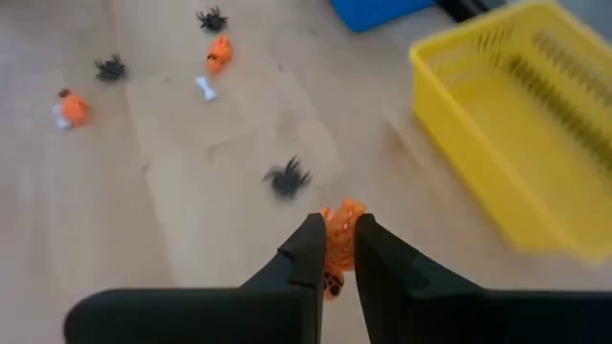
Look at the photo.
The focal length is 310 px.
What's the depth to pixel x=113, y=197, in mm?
231 mm.
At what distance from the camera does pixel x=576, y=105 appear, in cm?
21.6 cm.
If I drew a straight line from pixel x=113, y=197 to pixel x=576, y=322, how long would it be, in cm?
26.4 cm.
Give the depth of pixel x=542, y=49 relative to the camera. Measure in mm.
223 mm.
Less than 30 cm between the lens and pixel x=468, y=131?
Yes.
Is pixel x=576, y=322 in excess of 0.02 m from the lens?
Yes.
